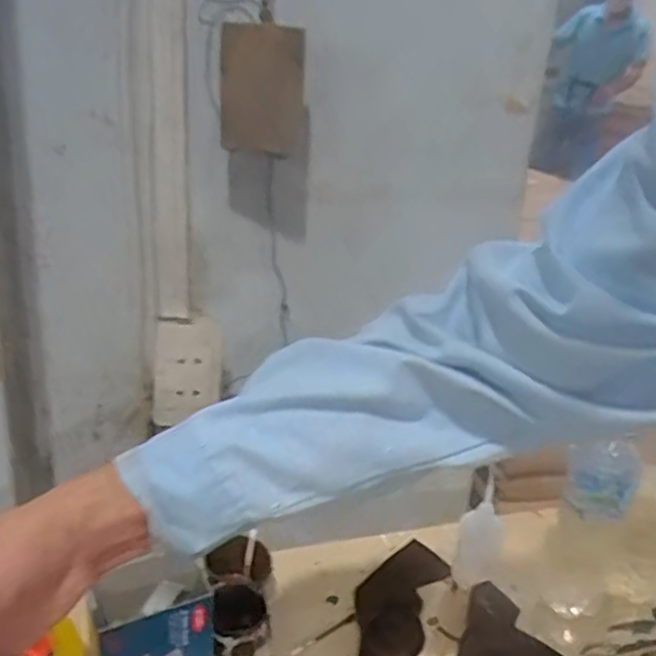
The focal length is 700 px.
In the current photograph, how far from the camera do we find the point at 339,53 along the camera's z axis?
0.675 m

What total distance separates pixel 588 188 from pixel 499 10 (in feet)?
1.606

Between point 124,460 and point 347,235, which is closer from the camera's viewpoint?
point 124,460

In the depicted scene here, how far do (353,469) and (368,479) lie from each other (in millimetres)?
11

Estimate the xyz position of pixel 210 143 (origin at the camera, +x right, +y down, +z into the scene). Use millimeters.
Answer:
(-121, -191, 717)

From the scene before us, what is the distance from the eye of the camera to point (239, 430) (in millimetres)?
390

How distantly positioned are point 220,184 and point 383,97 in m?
0.193

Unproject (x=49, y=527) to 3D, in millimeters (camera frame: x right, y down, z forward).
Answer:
(-146, 105, 365)

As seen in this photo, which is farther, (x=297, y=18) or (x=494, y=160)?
(x=494, y=160)

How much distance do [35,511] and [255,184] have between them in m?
0.436

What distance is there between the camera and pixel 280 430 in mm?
388

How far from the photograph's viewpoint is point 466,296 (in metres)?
0.405

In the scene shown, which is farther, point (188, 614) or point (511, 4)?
point (511, 4)

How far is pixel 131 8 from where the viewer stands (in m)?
0.597

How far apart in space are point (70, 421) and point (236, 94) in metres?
0.400

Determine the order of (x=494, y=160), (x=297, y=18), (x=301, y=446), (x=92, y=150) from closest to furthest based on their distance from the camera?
(x=301, y=446)
(x=297, y=18)
(x=92, y=150)
(x=494, y=160)

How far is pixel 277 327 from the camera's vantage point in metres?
0.813

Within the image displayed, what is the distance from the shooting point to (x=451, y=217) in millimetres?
804

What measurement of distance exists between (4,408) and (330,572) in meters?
0.370

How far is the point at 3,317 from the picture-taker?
0.678 meters

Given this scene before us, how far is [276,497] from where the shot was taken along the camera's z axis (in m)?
0.391

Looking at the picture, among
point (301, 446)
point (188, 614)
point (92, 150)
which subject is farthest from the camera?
point (92, 150)

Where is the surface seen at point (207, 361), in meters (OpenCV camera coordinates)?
(-0.132, 0.036, 0.760)
